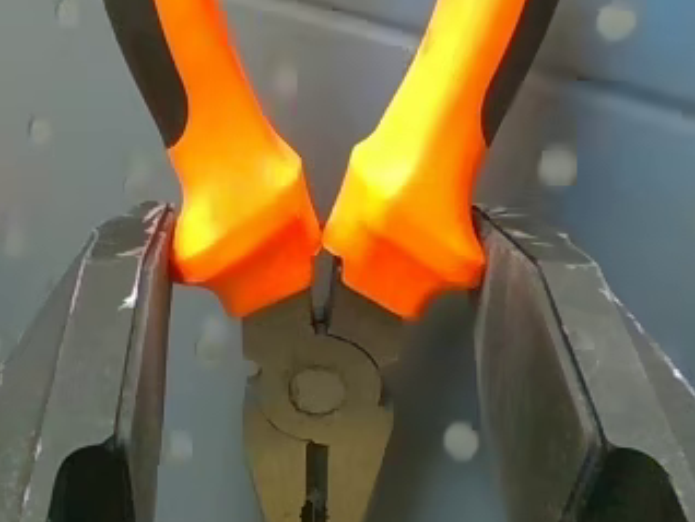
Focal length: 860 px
Say which is nearer to the lens: the spot at [503, 230] or the spot at [18, 503]. Tell me briefly.
That would be the spot at [18, 503].
Say which is nearer to the lens: the spot at [103, 22] or the orange-and-black pliers at pixel [219, 206]. Tell me briefly.
That would be the orange-and-black pliers at pixel [219, 206].
Say which is nearer to the lens: the spot at [470, 226] or the spot at [333, 470]. Tell me briefly.
That would be the spot at [470, 226].
The spot at [414, 33] — depth? Tell me briefly.
About 15.0 cm.
